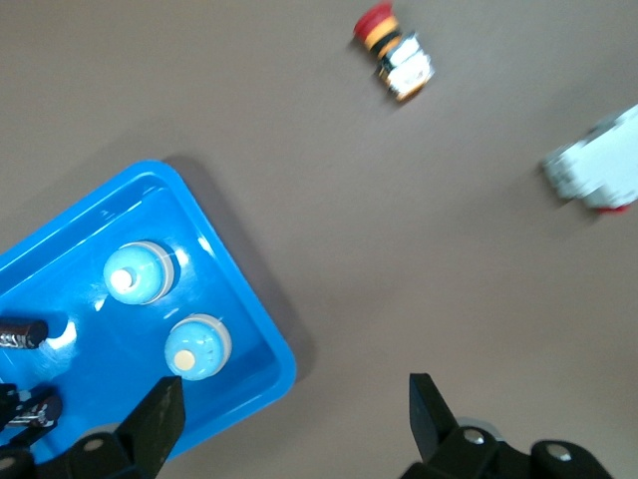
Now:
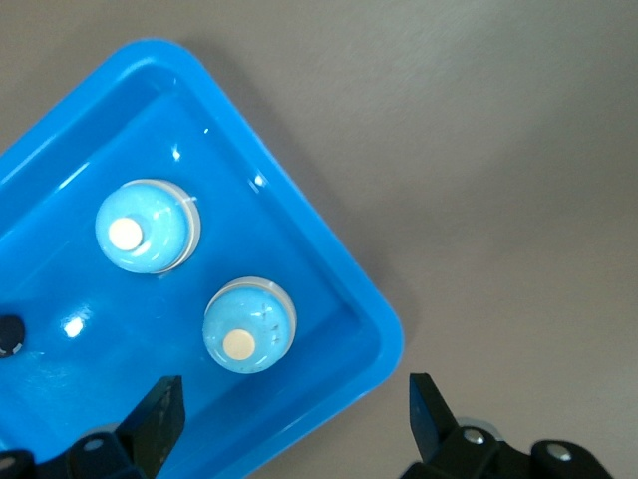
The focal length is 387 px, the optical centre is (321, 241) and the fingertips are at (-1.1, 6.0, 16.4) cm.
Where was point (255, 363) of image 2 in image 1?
[196, 374]
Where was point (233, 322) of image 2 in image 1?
[183, 345]
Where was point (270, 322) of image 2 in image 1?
[207, 348]
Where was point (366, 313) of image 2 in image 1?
[272, 350]
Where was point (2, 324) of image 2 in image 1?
[34, 326]
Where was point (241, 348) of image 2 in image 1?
[185, 363]
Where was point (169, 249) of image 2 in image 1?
[150, 290]
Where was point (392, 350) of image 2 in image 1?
[286, 379]
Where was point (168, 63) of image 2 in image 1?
[159, 175]
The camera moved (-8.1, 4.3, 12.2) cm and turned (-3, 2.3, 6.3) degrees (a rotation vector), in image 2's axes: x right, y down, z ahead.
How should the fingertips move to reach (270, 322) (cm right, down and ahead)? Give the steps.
In image 1: (207, 348)
Lens distortion: small
Without the rotation = (207, 348) rotated by (3, -2.3, -6.3) degrees = (203, 340)
Disparity in x = 203 - 270 = -67 px
Pixels from centre = 203 - 321 = -118 px
Depth = (focal length * move right - pixels from centre * move ahead) / disparity = (387 * (-8.1) - (-118) * 12.2) / (-67) = (-3134.7 - (-1439.6)) / (-67) = -1695.1 / (-67) = 25.3 cm
Right of the camera = (x - centre x) * depth / focal length = (270 - 321) * 25.3 / 387 = -3.3 cm
Down from the camera = (y - centre y) * depth / focal length = (322 - 241) * 25.3 / 387 = 5.3 cm
Offset = (right, down, depth) - fingertips = (-3.3, 5.3, 25.3) - (-1.1, 6.0, 16.4) = (-2.2, -0.7, 8.9) cm
Between the fingers? no
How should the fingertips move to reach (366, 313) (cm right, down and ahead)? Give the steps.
In image 1: (272, 350)
Lens distortion: small
Without the rotation = (272, 350) rotated by (3, -2.3, -6.3) degrees = (268, 334)
Disparity in x = 268 - 366 = -98 px
Pixels from centre = 268 - 321 = -53 px
Depth = (focal length * move right - pixels from centre * move ahead) / disparity = (387 * (-8.1) - (-53) * 12.2) / (-98) = (-3134.7 - (-646.6)) / (-98) = -2488.1 / (-98) = 25.4 cm
Right of the camera = (x - centre x) * depth / focal length = (366 - 321) * 25.4 / 387 = 3.0 cm
Down from the camera = (y - centre y) * depth / focal length = (313 - 241) * 25.4 / 387 = 4.7 cm
Offset = (right, down, depth) - fingertips = (3.0, 4.7, 25.4) - (-1.1, 6.0, 16.4) = (4.1, -1.3, 9.0) cm
Between the fingers? no
